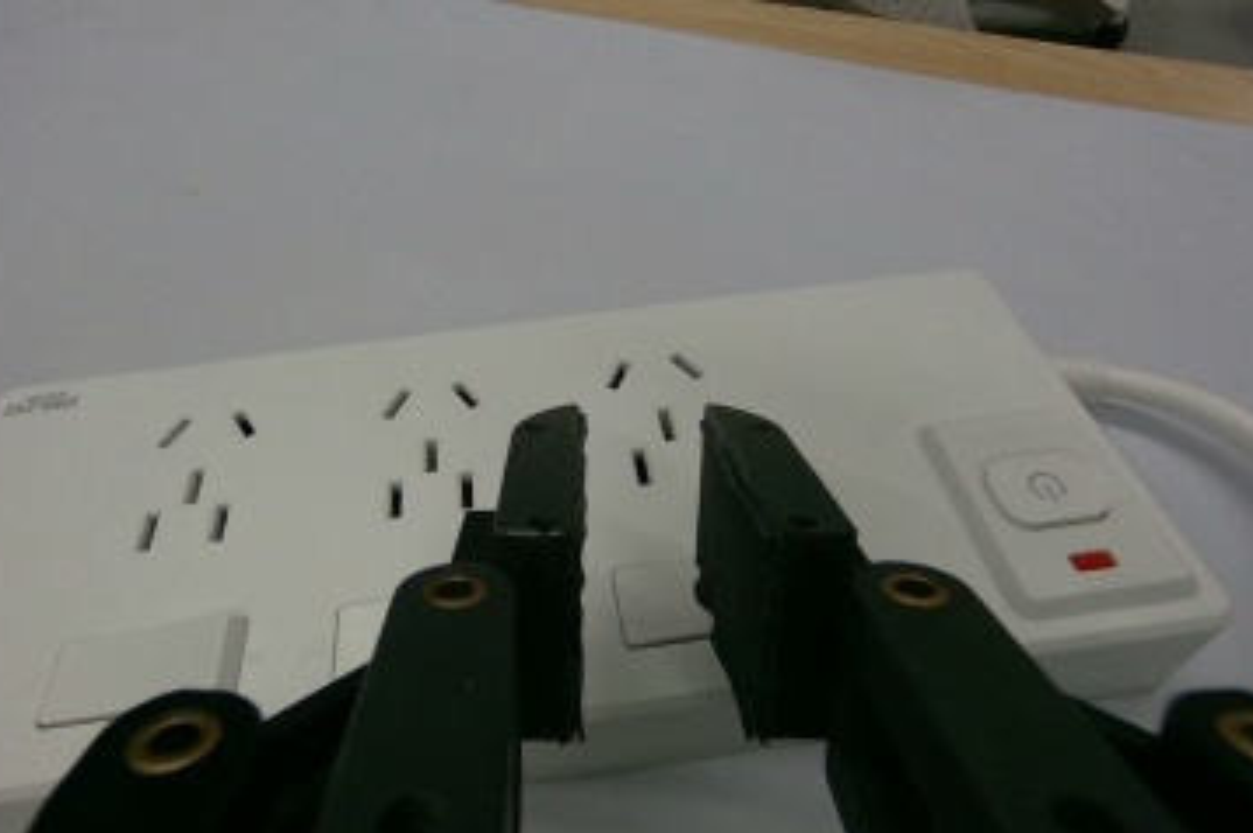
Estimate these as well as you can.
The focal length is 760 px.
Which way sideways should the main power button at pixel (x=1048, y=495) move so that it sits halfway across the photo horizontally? left
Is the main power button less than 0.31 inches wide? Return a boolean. false
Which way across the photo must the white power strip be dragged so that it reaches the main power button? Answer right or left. right
